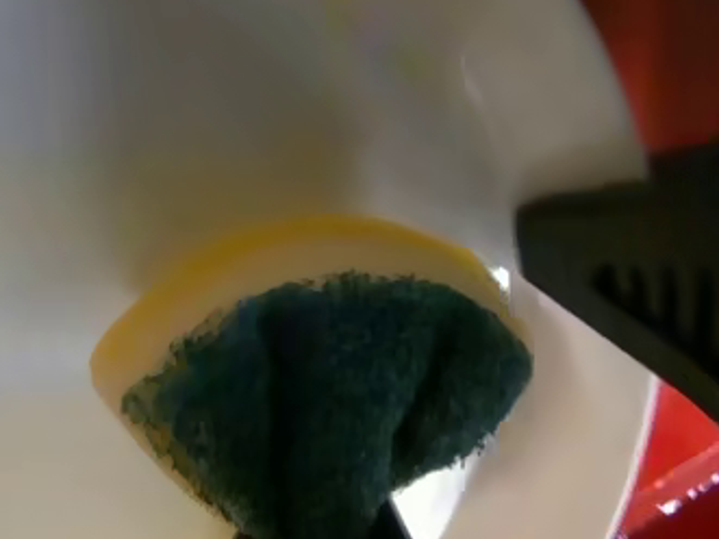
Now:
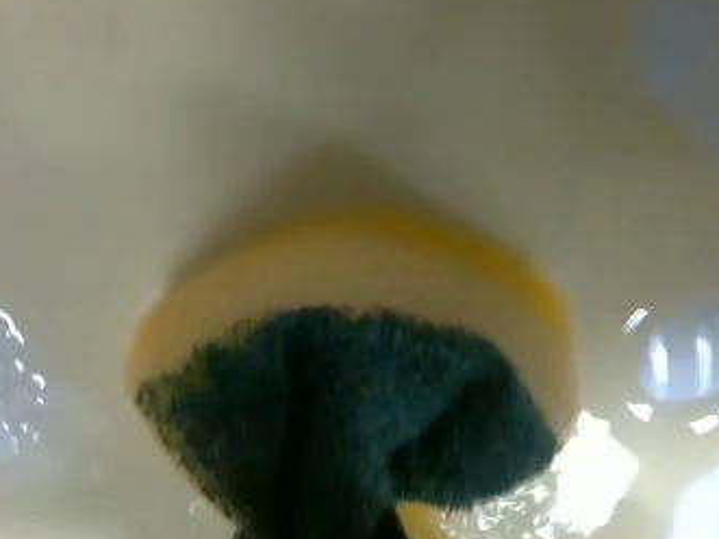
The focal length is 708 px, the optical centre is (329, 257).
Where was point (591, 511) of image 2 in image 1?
hidden
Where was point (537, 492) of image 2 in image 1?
hidden
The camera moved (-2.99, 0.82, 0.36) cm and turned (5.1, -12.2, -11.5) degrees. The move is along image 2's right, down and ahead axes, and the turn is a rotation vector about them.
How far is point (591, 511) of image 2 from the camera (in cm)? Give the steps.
In image 1: hidden, so can't triangulate
Depth by eye ≈ 11.3 cm
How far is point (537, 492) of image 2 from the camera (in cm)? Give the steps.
In image 1: hidden, so can't triangulate
Depth by eye ≈ 11.0 cm
